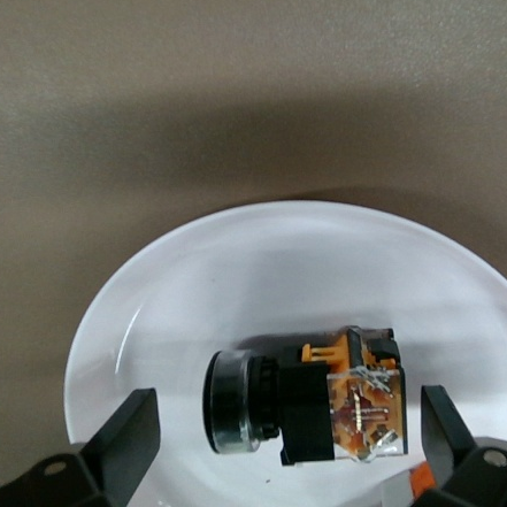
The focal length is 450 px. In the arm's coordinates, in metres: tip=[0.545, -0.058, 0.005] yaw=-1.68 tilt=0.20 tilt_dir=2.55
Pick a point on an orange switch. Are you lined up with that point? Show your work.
Orange switch: at (306, 404)
Spot straight below the gripper: (289, 394)
Error right in the image ≈ 0.008 m
Error up in the image ≈ 0.010 m, after correcting for the viewing angle (in raw pixels, the point is below the landing spot)
Image right, in the arm's axes = (cos(yaw), sin(yaw)) = (cos(-1.68), sin(-1.68)) = (-0.109, -0.994)
Image up, in the arm's axes = (-sin(yaw), cos(yaw)) = (0.994, -0.109)
Move = error right × image right + error up × image up = 0.008 × (-0.109, -0.994) + 0.010 × (0.994, -0.109) = (0.009, -0.009) m
New position = tip + move = (0.545, -0.058) + (0.009, -0.009) = (0.554, -0.067) m
Distance to move = √(0.009² + (-0.009)²) = 0.013 m
Lined up (within 0.02 m)? 0.013 < 0.02, so yes
